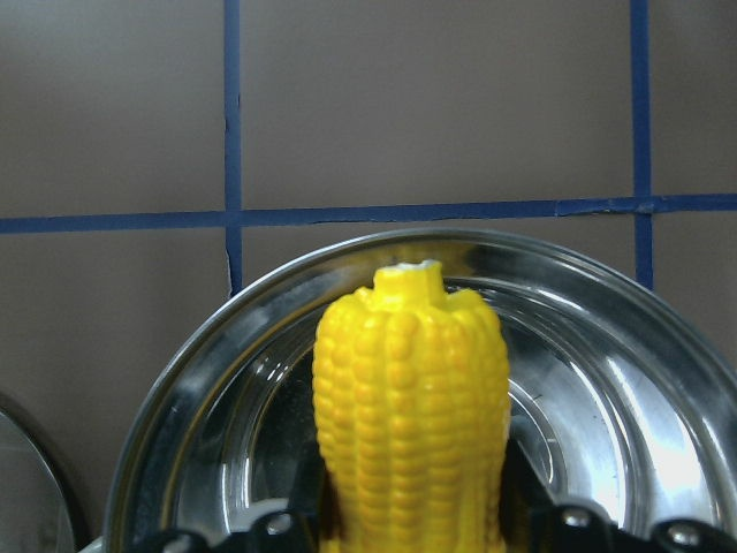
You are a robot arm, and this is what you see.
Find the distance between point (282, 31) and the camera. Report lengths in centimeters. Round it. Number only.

33

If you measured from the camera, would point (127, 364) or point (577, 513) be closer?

point (577, 513)

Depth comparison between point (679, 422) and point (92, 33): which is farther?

point (92, 33)

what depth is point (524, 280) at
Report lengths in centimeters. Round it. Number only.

20

